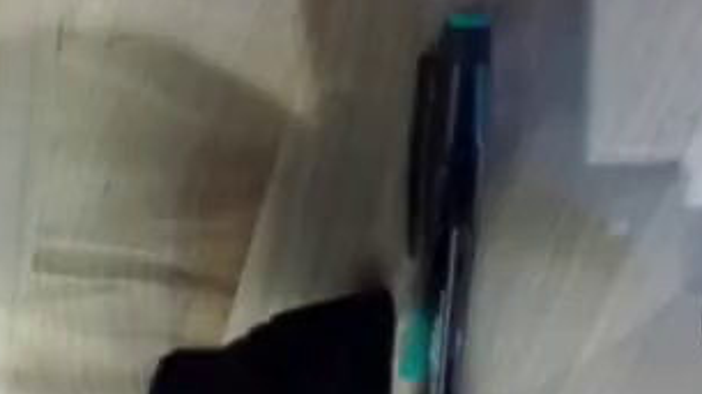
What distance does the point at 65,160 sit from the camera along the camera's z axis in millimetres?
176

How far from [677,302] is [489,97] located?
8.2 cm

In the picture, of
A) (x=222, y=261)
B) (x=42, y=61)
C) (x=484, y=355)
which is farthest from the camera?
(x=484, y=355)

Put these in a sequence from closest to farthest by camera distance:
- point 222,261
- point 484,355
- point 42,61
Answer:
point 42,61
point 222,261
point 484,355

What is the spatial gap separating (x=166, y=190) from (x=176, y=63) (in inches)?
1.11

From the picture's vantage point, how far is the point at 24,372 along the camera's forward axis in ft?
0.648

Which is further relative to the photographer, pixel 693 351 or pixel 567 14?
pixel 693 351

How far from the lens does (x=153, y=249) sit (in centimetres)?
18.8

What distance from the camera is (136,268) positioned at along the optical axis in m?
0.189

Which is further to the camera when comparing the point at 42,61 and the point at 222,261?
the point at 222,261

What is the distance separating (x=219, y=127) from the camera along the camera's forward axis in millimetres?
178

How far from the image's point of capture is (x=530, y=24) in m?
0.178

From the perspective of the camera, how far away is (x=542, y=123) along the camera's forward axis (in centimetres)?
18.8

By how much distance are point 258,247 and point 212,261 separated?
1.1cm

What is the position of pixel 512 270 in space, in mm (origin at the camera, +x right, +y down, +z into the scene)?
(39, 18, 204)

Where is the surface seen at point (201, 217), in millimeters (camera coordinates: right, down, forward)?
(-33, 5, 186)

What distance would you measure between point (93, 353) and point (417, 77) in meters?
0.100

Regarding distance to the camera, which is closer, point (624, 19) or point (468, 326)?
point (624, 19)

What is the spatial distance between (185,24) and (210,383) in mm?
70

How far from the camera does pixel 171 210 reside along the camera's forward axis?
185 millimetres

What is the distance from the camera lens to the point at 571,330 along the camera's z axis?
0.215m

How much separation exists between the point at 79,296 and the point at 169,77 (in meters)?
0.056

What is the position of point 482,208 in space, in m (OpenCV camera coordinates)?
(0.031, 0.003, 0.196)
